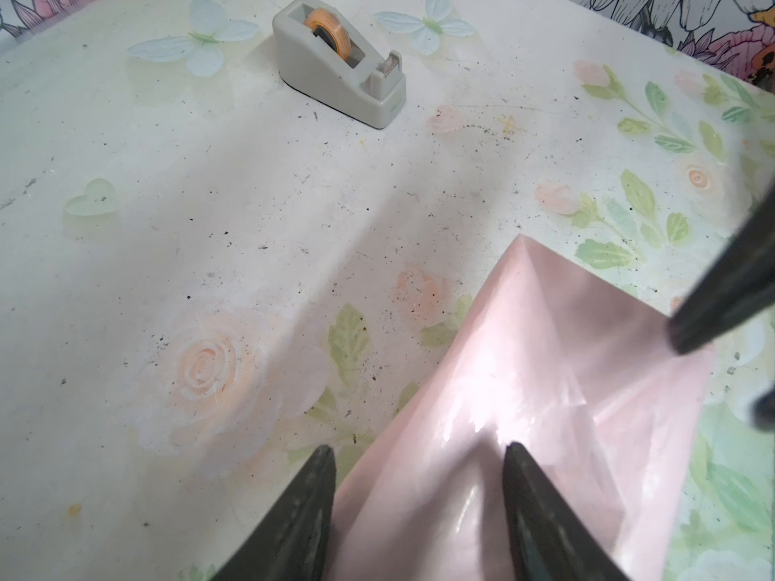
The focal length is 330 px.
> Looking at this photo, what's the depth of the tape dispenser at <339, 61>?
28.3 cm
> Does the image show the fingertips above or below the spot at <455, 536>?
above
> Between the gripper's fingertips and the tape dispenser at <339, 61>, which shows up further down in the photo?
the gripper's fingertips
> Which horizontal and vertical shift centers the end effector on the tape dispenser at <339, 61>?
6.6 cm left; 11.9 cm up
